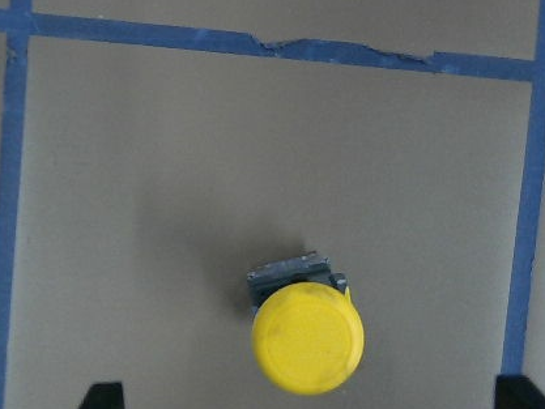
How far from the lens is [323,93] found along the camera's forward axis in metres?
0.275

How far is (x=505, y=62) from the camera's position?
0.908 ft

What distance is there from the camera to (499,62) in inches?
10.89

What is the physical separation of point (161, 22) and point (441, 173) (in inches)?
5.70

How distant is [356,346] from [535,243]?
0.123m

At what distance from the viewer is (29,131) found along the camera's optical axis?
27.3 cm

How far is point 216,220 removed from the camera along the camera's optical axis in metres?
0.280

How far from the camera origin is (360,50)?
0.274 m

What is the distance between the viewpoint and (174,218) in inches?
11.00

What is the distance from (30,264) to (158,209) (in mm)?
64

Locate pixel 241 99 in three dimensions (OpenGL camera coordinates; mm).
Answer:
(-14, 48, -274)

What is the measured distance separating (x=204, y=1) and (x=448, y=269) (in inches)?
6.55

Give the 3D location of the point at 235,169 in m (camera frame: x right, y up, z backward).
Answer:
(-0.017, 0.016, -0.278)

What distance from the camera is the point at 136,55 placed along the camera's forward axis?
271 mm

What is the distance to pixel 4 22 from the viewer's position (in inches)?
10.51

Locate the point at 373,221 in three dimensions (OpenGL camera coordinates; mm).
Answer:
(46, -8, -283)

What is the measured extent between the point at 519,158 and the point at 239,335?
6.02 inches

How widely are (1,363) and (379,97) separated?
0.214 m
